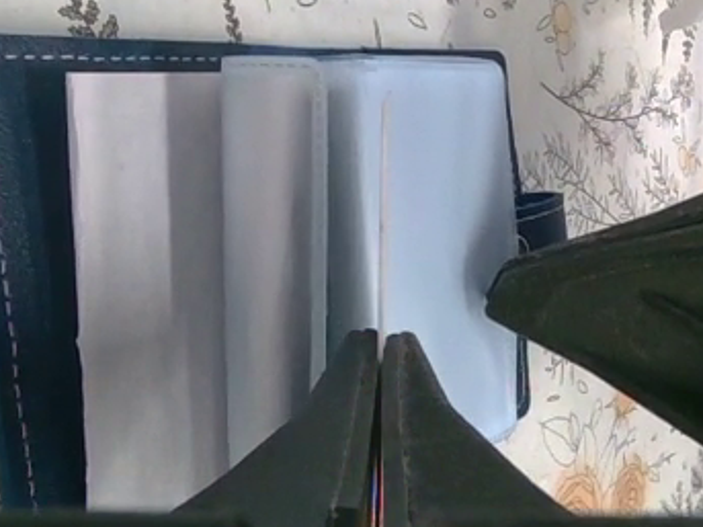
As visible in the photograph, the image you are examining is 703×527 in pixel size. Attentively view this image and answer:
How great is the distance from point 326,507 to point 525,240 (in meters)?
0.163

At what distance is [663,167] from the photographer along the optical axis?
0.327 metres

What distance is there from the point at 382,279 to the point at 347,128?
3.3 centimetres

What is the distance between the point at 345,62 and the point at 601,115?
14.0 cm

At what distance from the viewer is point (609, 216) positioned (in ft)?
0.968

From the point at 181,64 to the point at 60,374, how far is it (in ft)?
0.190

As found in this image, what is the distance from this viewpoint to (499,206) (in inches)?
8.59

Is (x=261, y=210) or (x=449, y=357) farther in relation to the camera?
(x=449, y=357)

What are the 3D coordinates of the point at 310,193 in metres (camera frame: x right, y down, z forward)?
(-0.008, -0.014, 0.172)

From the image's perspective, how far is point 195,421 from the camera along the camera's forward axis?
0.535 ft

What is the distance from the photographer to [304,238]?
0.563ft

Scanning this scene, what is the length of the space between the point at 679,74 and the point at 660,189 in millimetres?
48

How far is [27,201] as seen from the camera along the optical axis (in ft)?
0.443

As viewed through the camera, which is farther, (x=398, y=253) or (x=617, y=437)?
(x=617, y=437)

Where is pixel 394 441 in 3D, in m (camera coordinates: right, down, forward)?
(0.005, 0.019, 0.096)

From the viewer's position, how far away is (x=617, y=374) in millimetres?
205

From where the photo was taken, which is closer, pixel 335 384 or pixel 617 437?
pixel 335 384

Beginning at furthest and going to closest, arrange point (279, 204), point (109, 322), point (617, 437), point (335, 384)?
point (617, 437), point (279, 204), point (109, 322), point (335, 384)

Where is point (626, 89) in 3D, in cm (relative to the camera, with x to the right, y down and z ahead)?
(9.7, -6.1, 30.3)

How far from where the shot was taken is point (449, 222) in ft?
0.665

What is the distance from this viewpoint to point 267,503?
0.261ft

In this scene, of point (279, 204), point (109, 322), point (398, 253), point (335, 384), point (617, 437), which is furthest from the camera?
point (617, 437)

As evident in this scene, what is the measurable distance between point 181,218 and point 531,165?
131 mm
